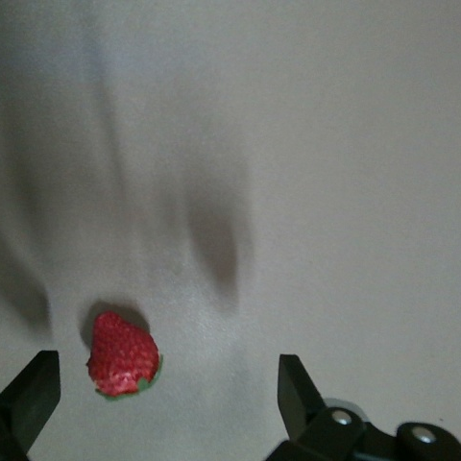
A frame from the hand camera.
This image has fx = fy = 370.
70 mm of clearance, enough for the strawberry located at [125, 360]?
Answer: Yes
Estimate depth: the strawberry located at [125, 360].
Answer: 15.2 cm
